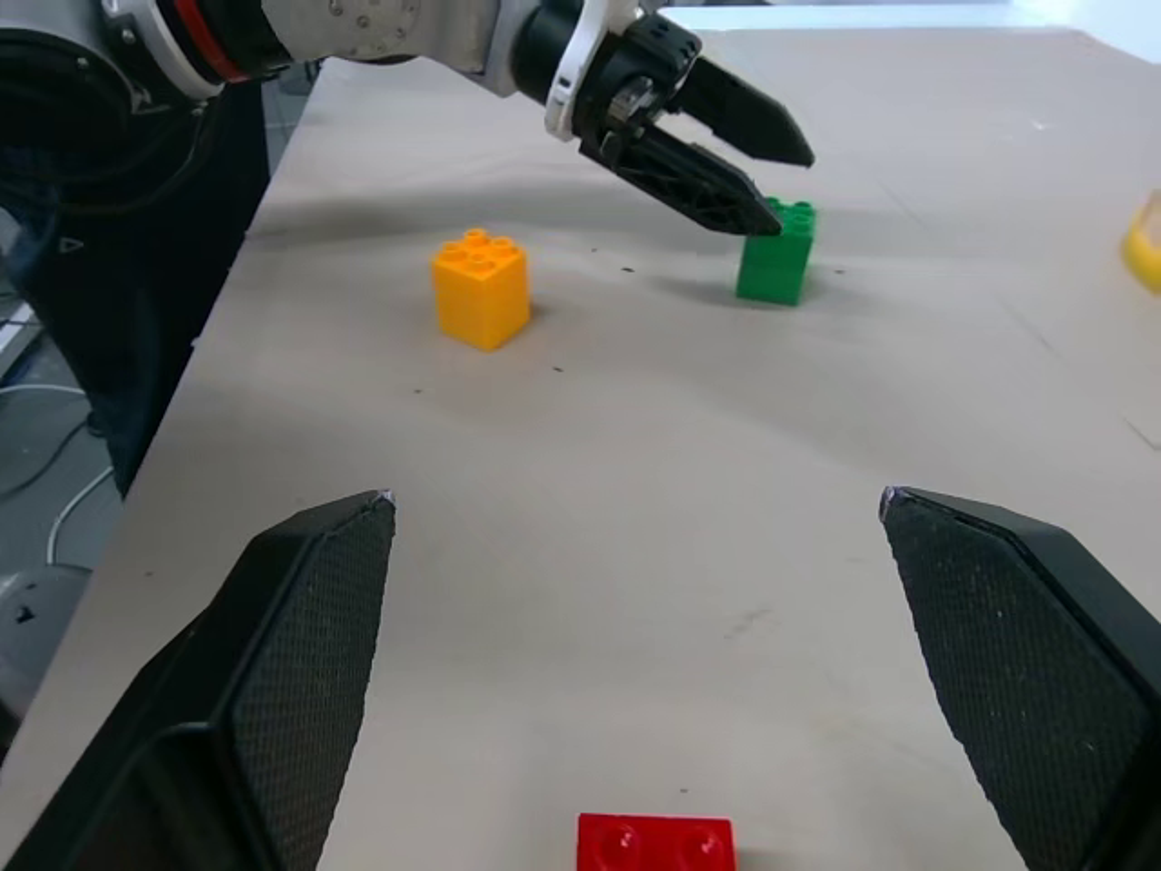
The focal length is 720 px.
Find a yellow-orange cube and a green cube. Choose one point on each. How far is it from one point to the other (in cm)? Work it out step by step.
Yellow-orange cube: pixel (479, 287), depth ~ 29.2 cm
Green cube: pixel (777, 256), depth ~ 33.0 cm
Offset across the image ~ 13.5 cm
Depth offset = 33.0 - 29.2 = 3.8 cm
Total distance = sqrt(offset across the image**2 + depth offset**2) = sqrt(13.5**2 + 3.8**2) = 14.0 cm
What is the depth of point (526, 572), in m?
0.22
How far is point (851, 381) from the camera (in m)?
0.30
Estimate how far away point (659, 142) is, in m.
0.30
